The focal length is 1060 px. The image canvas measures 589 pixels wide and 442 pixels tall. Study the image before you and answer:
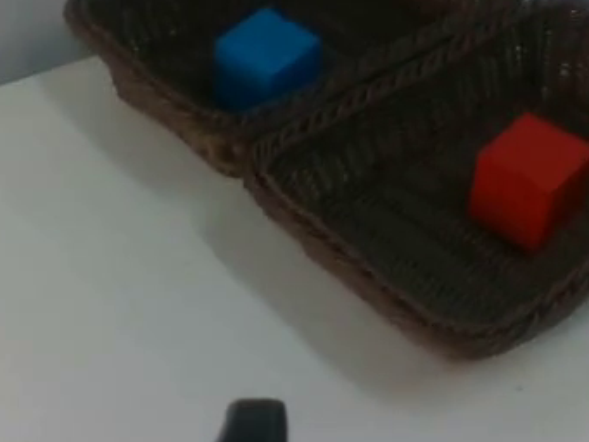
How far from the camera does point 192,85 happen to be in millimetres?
728

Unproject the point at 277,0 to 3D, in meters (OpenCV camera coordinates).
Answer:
(-0.013, -0.168, 0.803)

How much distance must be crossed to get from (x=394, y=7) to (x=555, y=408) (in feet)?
1.182

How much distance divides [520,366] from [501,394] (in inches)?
0.88

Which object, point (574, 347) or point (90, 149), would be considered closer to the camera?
point (574, 347)

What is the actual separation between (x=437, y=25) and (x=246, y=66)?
130 millimetres

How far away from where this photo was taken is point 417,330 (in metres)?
0.515

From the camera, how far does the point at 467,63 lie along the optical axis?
0.681 metres

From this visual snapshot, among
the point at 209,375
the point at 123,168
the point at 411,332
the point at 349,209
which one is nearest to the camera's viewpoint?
the point at 411,332

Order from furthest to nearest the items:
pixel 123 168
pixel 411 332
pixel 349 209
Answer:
pixel 123 168 → pixel 349 209 → pixel 411 332

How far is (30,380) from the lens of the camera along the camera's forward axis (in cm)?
56.4

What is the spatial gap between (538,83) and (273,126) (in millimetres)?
213

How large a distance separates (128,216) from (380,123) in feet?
0.547

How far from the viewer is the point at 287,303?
606 millimetres

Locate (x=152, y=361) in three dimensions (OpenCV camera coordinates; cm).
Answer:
(-7.7, 7.6, 57.4)

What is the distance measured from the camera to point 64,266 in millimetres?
624

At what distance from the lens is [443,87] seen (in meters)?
0.674

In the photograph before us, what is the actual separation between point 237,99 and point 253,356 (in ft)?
0.617

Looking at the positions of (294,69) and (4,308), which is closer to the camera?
(4,308)

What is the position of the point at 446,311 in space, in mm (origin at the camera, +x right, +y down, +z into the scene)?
(82, 49, 580)

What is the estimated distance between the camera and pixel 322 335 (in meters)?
0.588

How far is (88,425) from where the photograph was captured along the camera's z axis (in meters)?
0.544

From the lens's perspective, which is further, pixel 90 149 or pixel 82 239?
pixel 90 149
